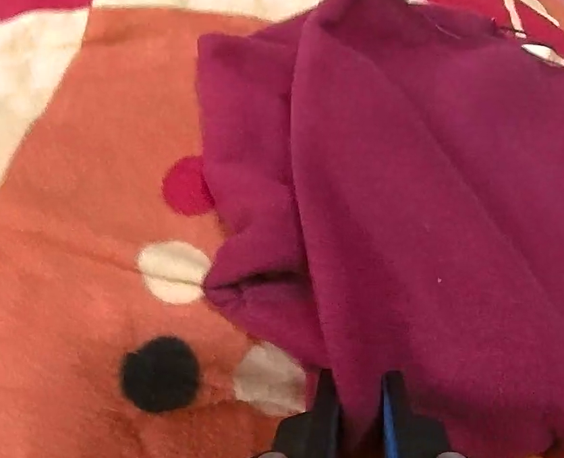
distance point (450,146) to point (289,312) (millimeters): 105
camera range to point (214,59) (millimeters): 190
point (289,312) depth from viewpoint (millimeters): 139
